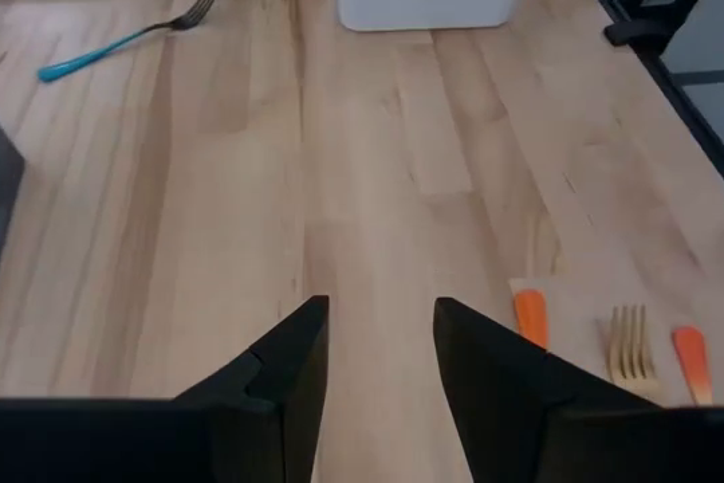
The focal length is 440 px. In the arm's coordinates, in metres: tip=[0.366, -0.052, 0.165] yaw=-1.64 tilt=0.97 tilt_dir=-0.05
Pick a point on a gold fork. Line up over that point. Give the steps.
Gold fork: pixel (628, 345)
Going straight down, the gripper lands at: (377, 452)
Gap right in the picture ≈ 0.163 m
Gap up in the picture ≈ 0.060 m
Picture right, in the arm's axes = (cos(yaw), sin(yaw)) = (cos(-1.64), sin(-1.64)) = (-0.069, -0.998)
Picture up, in the arm's axes = (-sin(yaw), cos(yaw)) = (0.998, -0.069)
Move = gap right * picture right + gap up * picture up = 0.163 * (-0.069, -0.998) + 0.060 * (0.998, -0.069) = (0.049, -0.167) m
Goal = tip + move = (0.366, -0.052) + (0.049, -0.167) = (0.415, -0.219) m
Distance to move = sqrt(0.049^2 + (-0.167)^2) = 0.174 m
Lined up already (within 0.02 m)? 0.174 >= 0.02, so no
